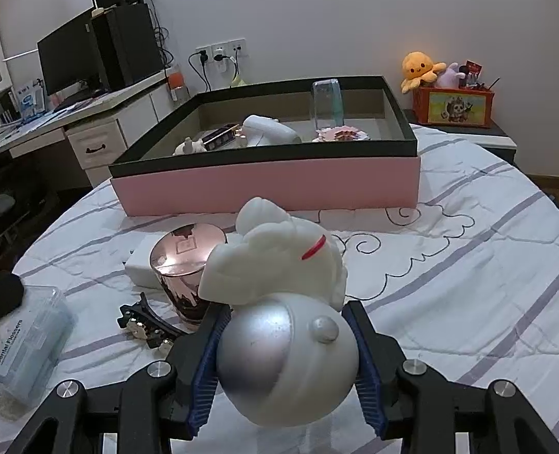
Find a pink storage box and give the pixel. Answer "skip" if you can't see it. 270,185
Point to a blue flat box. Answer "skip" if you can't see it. skip
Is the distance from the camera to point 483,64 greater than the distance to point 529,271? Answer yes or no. yes
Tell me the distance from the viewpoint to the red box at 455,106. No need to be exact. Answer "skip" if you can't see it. Its depth is about 102 cm.
